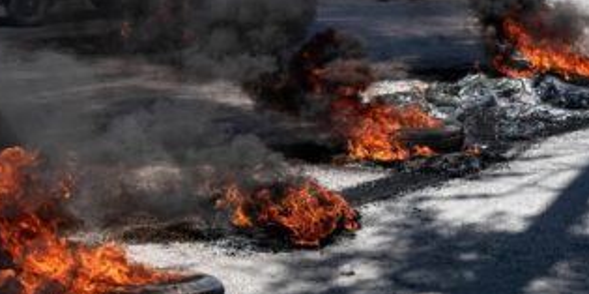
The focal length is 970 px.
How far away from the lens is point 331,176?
292 inches

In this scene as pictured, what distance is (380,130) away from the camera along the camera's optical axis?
8.08 metres

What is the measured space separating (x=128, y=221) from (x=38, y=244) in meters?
1.49

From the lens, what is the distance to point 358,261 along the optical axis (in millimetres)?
5541

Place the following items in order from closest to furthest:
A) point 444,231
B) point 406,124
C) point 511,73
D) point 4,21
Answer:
point 444,231, point 406,124, point 511,73, point 4,21

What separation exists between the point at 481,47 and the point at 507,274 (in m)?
8.43

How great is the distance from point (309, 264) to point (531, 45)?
22.8ft

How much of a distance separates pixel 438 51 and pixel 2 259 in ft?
32.0

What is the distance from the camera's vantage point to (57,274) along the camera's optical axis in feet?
14.7

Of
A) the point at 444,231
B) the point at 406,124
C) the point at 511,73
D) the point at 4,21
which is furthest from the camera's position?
the point at 4,21

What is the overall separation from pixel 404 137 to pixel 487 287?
2.90m

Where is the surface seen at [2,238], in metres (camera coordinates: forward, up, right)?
(4.84, -0.44, -1.42)

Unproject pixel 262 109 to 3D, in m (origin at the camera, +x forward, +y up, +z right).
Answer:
(9.37, 0.36, -0.30)

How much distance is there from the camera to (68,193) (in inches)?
217

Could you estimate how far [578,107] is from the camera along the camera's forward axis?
9.81 metres

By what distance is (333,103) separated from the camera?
882 cm

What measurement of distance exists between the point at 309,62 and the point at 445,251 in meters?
3.75

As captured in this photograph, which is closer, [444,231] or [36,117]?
[444,231]

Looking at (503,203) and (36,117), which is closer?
(503,203)

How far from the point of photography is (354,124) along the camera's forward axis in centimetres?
838

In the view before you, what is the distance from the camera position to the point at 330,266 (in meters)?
5.47

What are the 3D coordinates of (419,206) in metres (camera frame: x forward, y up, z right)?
(6.57, -0.40, 0.85)

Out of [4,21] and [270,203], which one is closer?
[270,203]
